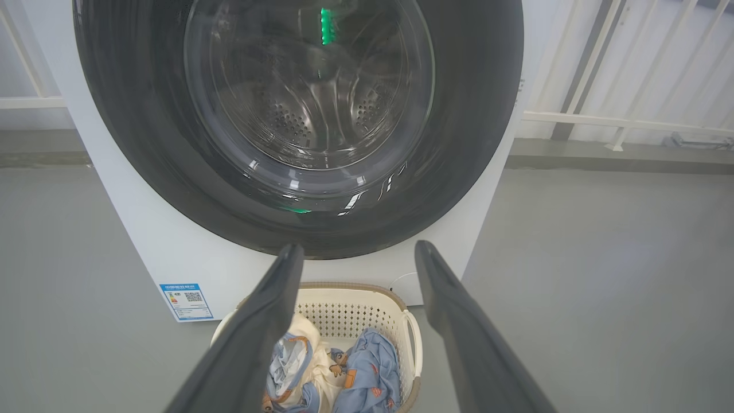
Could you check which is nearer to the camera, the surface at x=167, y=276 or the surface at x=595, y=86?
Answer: surface at x=167, y=276
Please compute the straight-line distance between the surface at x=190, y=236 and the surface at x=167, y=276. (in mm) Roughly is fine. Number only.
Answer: 104
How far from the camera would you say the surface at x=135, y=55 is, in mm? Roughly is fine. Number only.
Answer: 285
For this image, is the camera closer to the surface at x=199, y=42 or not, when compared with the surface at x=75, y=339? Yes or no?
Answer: Yes.
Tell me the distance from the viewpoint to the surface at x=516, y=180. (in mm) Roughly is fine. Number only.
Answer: 1217
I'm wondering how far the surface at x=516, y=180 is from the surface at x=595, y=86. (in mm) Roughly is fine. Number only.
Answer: 516
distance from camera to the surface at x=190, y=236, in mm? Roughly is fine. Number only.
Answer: 434
